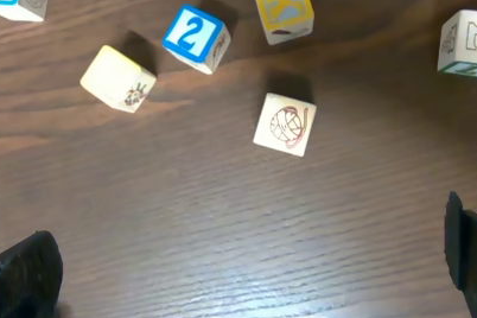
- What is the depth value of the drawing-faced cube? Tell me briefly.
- The depth is 22.2 centimetres.
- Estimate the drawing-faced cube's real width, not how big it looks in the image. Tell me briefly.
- That'd be about 3.1 centimetres.
